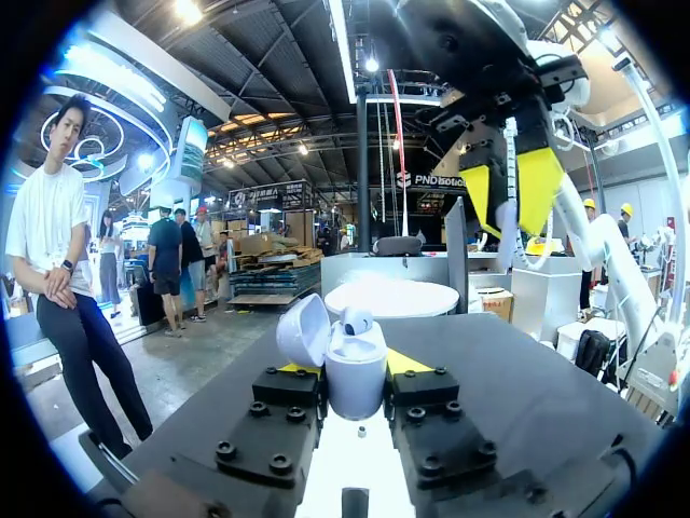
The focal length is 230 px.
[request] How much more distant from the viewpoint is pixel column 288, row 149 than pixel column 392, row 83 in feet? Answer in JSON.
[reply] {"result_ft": 8.5}
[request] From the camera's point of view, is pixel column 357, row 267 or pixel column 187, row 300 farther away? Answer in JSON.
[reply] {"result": "pixel column 187, row 300"}
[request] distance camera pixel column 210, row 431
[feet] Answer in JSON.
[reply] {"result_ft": 0.6}
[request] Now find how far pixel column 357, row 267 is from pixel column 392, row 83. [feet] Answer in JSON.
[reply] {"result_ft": 8.6}
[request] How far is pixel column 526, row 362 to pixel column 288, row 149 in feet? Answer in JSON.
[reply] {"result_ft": 19.1}
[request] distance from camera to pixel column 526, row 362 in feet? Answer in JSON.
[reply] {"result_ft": 1.0}
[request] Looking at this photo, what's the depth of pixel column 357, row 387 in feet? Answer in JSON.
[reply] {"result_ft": 0.3}
